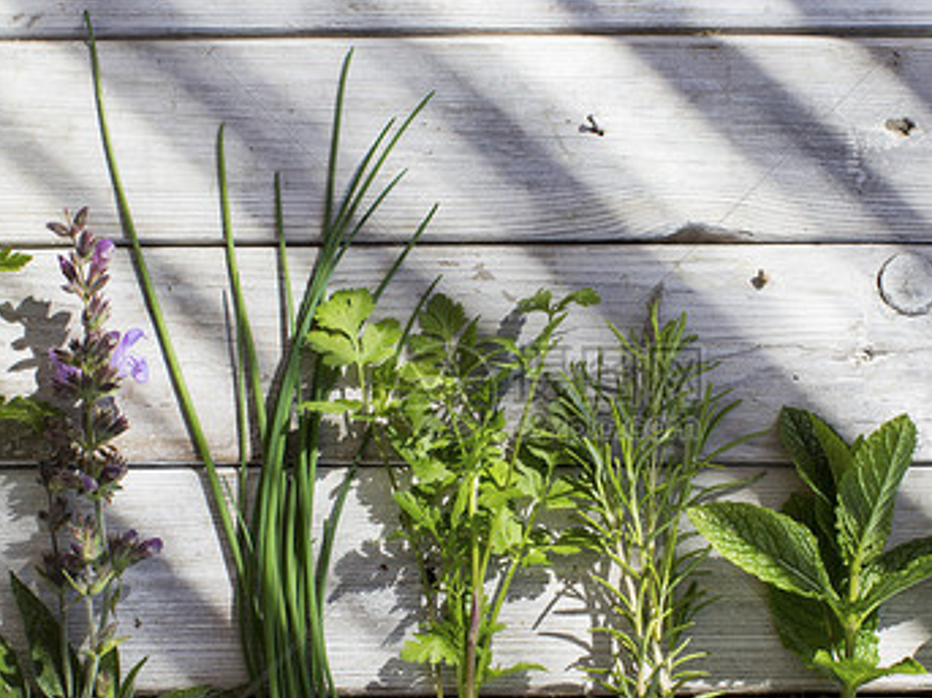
the green herb leaf located at (767,547) measured length (millimetres)	51
